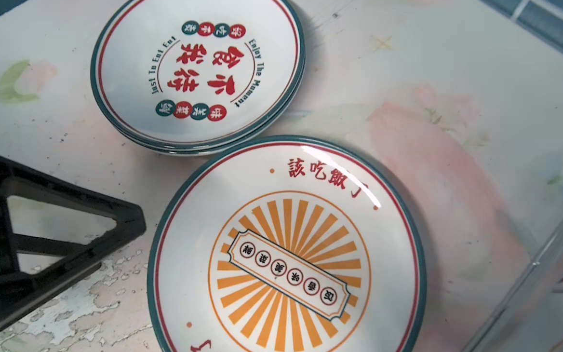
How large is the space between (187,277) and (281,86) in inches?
7.05

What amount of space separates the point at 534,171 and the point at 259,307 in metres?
0.258

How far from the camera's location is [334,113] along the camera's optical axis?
0.318m

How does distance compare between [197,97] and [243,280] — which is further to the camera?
[197,97]

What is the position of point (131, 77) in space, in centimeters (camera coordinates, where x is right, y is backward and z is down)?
(-14.7, -32.7, -8.8)

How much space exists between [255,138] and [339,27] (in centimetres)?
16.8

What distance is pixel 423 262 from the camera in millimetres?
232

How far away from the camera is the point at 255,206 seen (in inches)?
10.92

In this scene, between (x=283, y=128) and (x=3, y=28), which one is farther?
(x=3, y=28)

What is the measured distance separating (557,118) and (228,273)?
0.323 metres

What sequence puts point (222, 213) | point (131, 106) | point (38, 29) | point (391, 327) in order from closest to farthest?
point (391, 327) < point (222, 213) < point (131, 106) < point (38, 29)

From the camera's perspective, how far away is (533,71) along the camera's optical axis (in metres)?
0.331

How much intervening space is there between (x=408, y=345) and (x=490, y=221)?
0.126m

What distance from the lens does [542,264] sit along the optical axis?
250mm

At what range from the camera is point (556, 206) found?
27.1 centimetres

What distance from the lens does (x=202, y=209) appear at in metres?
0.269

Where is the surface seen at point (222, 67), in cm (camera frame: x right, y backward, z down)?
(-5.8, -33.4, -9.9)

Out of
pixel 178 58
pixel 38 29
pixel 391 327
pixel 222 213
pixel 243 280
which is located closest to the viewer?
pixel 391 327

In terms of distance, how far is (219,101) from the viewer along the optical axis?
1.038ft

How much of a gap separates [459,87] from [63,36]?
1.392 feet

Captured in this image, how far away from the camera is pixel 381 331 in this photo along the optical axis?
22.3cm

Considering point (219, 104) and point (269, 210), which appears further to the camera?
point (219, 104)

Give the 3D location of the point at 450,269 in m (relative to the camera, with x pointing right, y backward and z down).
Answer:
(0.132, -0.251, 0.069)
